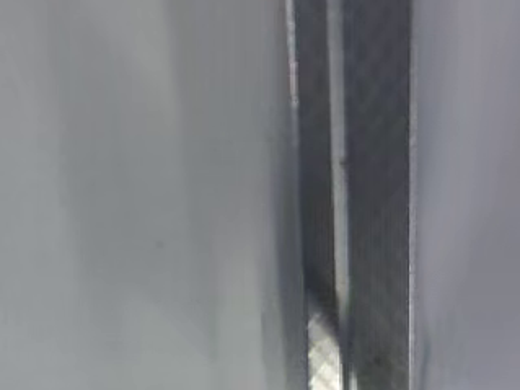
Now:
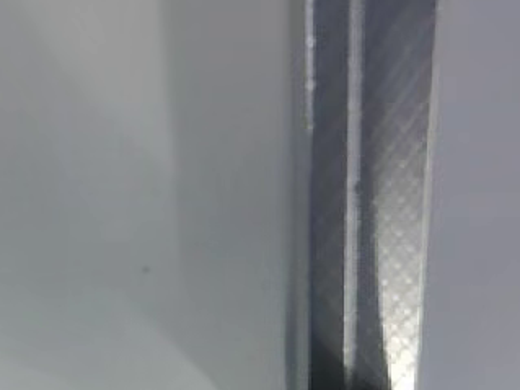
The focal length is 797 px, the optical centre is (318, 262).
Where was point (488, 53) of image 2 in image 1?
[456, 54]
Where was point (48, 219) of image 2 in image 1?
[69, 214]
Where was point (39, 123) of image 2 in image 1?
[60, 128]
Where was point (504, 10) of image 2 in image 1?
[469, 15]
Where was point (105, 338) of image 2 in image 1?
[122, 324]
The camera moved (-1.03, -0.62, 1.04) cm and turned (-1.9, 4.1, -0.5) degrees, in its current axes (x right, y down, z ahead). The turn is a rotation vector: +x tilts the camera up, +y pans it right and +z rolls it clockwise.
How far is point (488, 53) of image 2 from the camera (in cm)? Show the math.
In image 1: (456, 54)
Lens distortion: small
With the camera's turn undone = (456, 54) rotated by (1.9, -4.1, 0.5) degrees = (401, 29)
Shift in x = 401 - 488 = -87 px
Pixels from centre = 401 - 318 = 83 px
Depth = (focal length · move right - pixels from centre · move ahead) / shift = (797 · (-1.03) - 83 · 1.04) / (-87) = (-820.91 - 86.32) / (-87) = -907.23 / (-87) = 10.4 cm
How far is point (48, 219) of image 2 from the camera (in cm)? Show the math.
In image 1: (69, 214)
Lens distortion: small
With the camera's turn undone = (69, 214) rotated by (1.9, -4.1, 0.5) degrees = (5, 183)
Shift in x = 5 - 48 = -43 px
Pixels from centre = 5 - 318 = -313 px
Depth = (focal length · move right - pixels from centre · move ahead) / shift = (797 · (-1.03) - (-313) · 1.04) / (-43) = (-820.91 - (-325.52)) / (-43) = -495.39 / (-43) = 11.5 cm
